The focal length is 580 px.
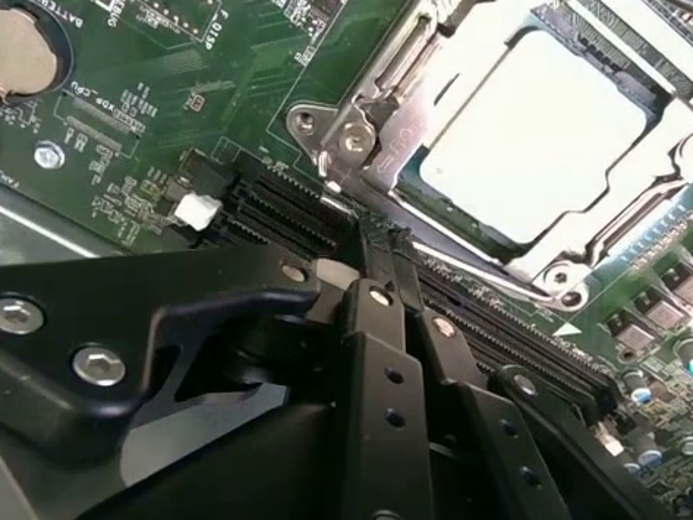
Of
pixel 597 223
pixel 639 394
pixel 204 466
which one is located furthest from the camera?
pixel 639 394

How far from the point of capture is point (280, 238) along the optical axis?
161 millimetres

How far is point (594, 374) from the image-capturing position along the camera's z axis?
18.6 cm

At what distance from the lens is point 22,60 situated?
136 mm

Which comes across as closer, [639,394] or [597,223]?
[597,223]

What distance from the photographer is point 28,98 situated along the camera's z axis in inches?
5.58

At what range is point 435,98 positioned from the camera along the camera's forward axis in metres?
0.137

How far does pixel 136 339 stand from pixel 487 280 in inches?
4.62

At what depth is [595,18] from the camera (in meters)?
0.129

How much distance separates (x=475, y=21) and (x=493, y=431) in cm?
8.7

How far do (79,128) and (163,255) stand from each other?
0.075 meters

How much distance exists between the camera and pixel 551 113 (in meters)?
0.137

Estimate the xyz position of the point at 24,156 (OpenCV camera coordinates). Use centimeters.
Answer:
(-8.7, -2.8, 15.5)

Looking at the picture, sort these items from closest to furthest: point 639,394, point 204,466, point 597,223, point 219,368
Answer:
point 204,466
point 219,368
point 597,223
point 639,394

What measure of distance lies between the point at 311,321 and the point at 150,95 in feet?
0.250

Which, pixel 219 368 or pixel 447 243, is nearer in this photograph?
pixel 219 368

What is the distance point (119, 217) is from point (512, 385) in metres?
0.115

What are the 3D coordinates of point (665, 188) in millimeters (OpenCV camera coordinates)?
(82, -18, 151)

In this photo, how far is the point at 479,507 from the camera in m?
0.080

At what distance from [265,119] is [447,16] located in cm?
4.9

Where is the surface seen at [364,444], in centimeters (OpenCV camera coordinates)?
(0.2, 2.4, 7.3)

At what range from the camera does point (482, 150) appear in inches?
5.60

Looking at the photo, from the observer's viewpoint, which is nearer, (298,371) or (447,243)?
(298,371)
